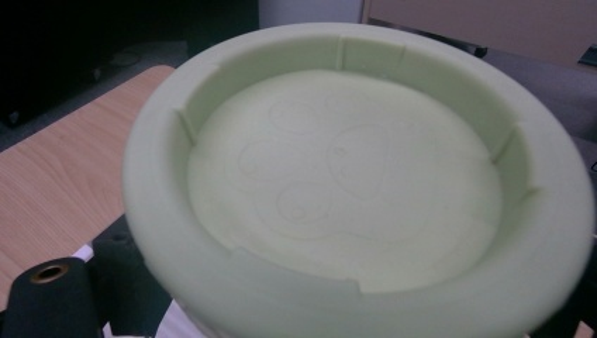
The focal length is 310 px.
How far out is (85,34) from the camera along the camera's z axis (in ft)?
4.581

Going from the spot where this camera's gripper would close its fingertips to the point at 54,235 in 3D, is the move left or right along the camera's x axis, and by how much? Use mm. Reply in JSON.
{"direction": "left", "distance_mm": 267}

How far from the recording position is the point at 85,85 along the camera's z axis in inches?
58.95

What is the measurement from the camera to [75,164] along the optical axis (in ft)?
1.277

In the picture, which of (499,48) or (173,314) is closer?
(173,314)

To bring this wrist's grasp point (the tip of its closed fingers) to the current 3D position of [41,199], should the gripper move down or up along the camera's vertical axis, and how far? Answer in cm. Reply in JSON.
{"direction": "down", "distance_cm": 2.6}

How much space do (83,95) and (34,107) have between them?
21.5cm

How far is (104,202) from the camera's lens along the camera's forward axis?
0.352 m

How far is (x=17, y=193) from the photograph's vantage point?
0.358 metres

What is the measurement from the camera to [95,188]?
364mm

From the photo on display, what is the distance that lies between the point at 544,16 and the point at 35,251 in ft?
4.786

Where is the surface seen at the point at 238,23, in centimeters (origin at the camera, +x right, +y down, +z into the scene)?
(-27.7, -69.3, 143.9)

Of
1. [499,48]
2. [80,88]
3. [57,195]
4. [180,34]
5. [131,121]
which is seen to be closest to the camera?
[57,195]

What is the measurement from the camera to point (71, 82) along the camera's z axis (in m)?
1.425

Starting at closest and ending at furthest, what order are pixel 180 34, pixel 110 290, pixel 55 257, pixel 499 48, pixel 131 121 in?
pixel 110 290
pixel 55 257
pixel 131 121
pixel 499 48
pixel 180 34

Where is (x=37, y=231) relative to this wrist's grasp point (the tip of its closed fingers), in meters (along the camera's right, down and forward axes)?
(-0.288, 0.058, 0.213)

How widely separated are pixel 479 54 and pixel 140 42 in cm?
191.1

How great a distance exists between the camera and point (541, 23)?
1.053 metres

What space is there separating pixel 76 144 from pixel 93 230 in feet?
0.502

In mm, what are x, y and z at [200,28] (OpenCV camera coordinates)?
(-480, -701, 1513)

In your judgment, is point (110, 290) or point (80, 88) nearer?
point (110, 290)

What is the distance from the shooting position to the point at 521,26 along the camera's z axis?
108.9 centimetres

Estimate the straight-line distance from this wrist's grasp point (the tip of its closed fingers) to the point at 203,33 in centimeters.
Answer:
164.4

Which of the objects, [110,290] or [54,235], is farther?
[54,235]

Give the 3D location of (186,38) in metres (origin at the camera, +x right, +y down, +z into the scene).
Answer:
(-0.571, -0.676, 1.568)

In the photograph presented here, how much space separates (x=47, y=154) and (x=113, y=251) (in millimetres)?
449

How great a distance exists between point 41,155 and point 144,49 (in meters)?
1.535
